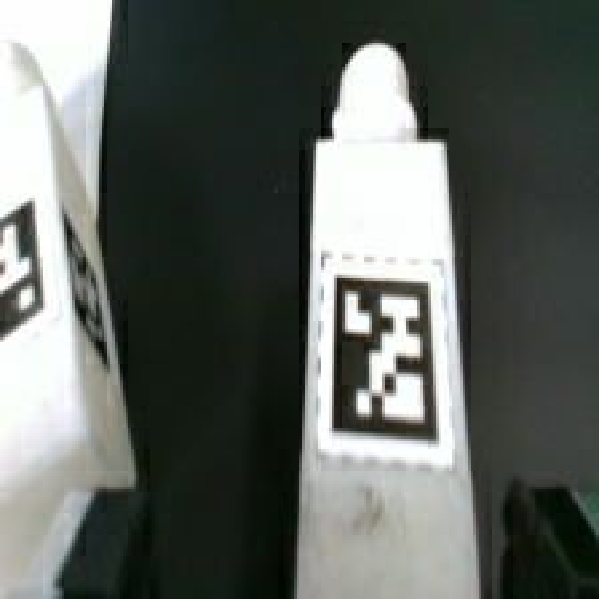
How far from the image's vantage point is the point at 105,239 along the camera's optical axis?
0.441ft

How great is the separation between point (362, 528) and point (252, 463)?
43 mm

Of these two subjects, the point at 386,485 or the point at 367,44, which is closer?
the point at 386,485

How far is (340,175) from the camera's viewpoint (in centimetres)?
10.0

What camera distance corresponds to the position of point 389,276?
9.1 centimetres

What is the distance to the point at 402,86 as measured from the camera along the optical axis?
117 millimetres

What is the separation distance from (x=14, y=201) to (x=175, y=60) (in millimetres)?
71

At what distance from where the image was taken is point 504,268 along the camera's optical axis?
0.408 ft

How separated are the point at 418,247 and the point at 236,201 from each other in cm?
6.6

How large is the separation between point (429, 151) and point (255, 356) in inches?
2.19

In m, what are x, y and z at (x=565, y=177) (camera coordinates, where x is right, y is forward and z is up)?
(0.082, 0.134, 0.021)

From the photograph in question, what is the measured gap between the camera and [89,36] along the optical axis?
0.165 m

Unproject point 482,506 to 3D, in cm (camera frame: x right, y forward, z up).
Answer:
(4.4, 10.4, -2.9)

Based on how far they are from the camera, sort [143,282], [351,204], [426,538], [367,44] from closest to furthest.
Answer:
[426,538] < [351,204] < [143,282] < [367,44]

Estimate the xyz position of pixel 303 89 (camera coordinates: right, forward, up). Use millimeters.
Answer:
(0, 151, 41)

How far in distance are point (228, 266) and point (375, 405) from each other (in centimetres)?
6.3

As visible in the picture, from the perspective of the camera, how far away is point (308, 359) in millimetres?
85

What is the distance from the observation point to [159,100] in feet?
0.502

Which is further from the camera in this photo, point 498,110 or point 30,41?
point 30,41

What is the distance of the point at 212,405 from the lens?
116 mm

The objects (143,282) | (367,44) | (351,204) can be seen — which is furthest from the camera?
(367,44)

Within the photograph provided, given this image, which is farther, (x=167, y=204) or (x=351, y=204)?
(x=167, y=204)
